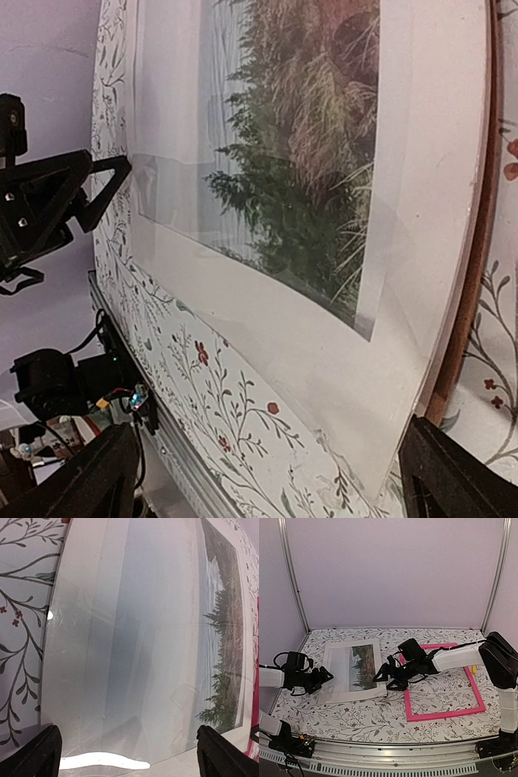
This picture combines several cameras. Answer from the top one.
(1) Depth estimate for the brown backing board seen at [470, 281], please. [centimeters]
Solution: 9.5 centimeters
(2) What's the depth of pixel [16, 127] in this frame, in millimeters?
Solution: 256 millimeters
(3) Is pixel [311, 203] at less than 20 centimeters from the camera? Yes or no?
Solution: yes
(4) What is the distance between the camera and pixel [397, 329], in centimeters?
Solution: 11.5 centimeters
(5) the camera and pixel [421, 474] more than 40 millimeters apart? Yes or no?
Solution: yes
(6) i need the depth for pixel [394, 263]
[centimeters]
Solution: 11.2 centimeters
